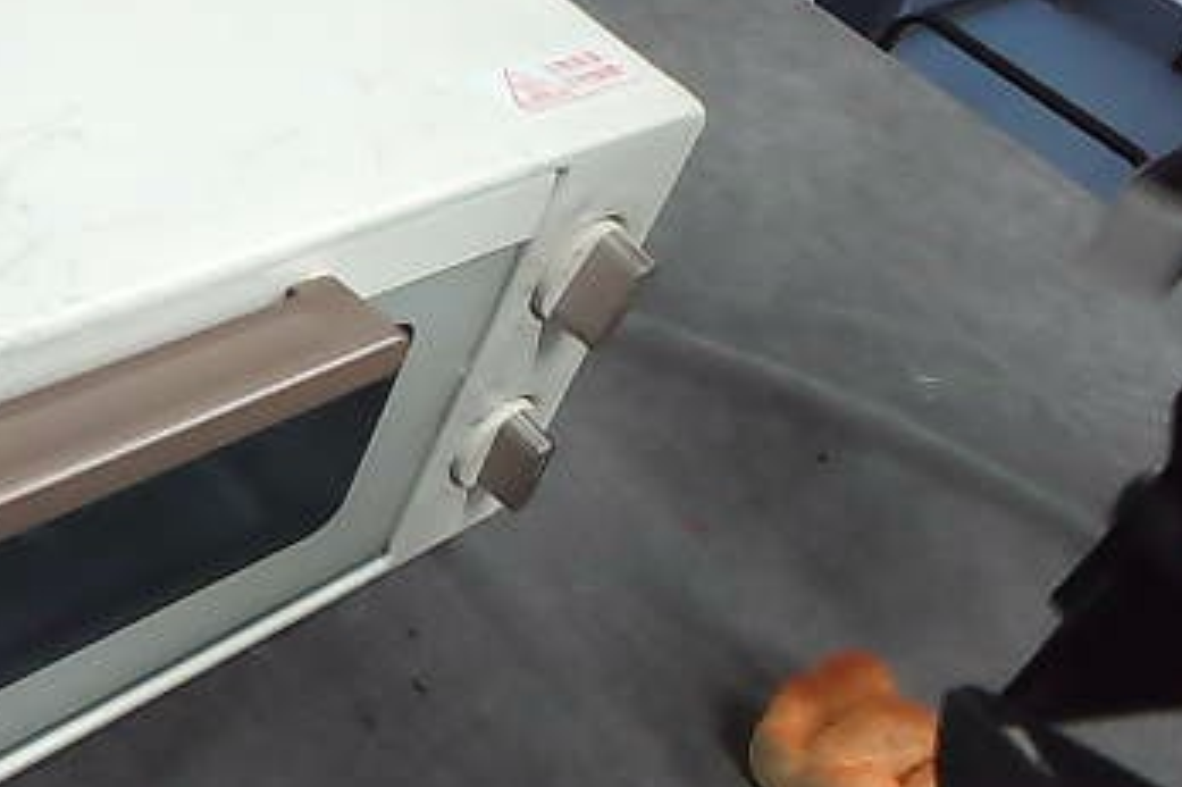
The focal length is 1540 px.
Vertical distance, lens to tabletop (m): 0.407
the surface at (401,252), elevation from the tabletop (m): 0.189
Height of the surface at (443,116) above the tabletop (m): 0.205
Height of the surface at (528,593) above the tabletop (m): 0.000
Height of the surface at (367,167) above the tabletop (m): 0.205
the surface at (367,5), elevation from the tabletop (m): 0.206
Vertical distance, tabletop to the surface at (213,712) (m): 0.000
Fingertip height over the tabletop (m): 0.307
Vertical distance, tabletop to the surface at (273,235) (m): 0.205
